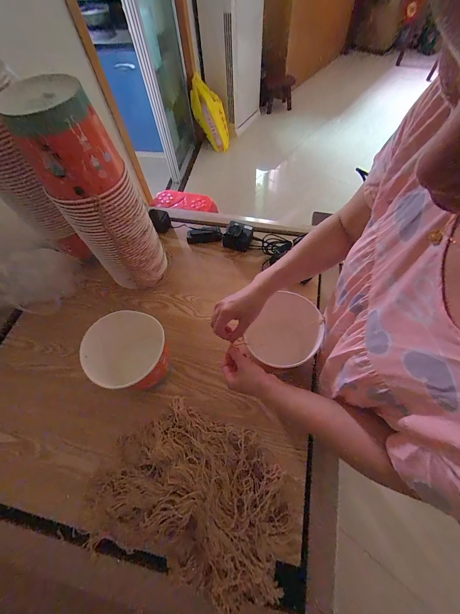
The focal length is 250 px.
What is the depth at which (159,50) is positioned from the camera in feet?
5.347

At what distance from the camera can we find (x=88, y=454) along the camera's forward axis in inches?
20.34

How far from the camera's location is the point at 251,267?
2.426ft

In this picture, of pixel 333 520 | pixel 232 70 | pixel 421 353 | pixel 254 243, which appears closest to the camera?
pixel 421 353

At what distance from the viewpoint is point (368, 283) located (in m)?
0.320

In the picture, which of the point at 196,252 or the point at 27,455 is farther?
the point at 196,252

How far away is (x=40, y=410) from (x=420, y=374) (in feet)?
2.388

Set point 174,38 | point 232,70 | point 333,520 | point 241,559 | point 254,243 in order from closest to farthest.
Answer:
1. point 241,559
2. point 333,520
3. point 254,243
4. point 174,38
5. point 232,70

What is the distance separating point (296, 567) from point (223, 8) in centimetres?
285.0

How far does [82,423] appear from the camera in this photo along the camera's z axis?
55.8cm

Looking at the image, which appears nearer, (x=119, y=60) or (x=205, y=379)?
(x=205, y=379)

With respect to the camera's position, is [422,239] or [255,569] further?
[255,569]

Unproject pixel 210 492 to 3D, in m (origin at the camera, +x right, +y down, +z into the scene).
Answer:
(-0.034, 0.318, 0.429)

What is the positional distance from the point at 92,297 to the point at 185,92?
2.150 metres

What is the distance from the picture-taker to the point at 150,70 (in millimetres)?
1672

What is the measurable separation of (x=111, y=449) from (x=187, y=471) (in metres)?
0.177

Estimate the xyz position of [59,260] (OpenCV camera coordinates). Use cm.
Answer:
(-48.4, -13.2, 71.0)

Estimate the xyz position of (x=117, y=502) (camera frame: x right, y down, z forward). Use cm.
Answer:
(-20.4, 35.4, 45.3)

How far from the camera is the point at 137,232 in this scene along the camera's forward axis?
57.6 cm

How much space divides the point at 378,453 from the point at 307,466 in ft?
0.684

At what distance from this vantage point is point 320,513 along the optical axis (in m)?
0.470

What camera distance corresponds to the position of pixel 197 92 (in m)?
2.063

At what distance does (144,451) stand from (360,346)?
1.459 feet
